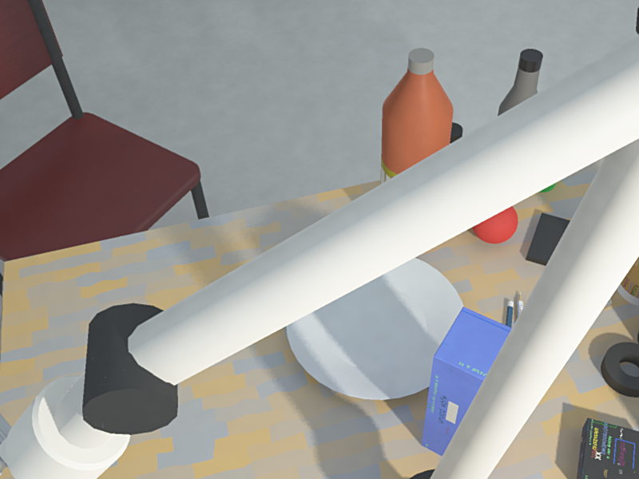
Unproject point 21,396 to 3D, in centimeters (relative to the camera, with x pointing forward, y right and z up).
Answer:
(92.8, -38.2, -20.1)

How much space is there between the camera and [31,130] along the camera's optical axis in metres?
2.512

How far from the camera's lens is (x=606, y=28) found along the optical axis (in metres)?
2.739

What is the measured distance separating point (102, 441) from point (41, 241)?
1179mm

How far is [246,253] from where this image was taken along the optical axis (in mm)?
1065

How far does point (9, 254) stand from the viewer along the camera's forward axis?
1.532 metres

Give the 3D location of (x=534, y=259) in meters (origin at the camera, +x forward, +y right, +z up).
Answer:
(1.023, 0.304, -0.029)

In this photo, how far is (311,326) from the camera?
37.94 inches

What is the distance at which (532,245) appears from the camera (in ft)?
3.398

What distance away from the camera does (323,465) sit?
0.849m

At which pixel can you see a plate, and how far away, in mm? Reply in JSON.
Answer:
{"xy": [379, 334], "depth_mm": 958}

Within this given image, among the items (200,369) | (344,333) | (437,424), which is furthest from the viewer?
(344,333)

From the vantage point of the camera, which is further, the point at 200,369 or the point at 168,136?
the point at 168,136

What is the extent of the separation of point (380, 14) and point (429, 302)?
2.131 metres

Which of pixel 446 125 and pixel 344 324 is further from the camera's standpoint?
pixel 344 324

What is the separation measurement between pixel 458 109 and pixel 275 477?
1.860 m

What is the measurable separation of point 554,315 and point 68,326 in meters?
0.739

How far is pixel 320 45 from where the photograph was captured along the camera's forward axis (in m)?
2.755
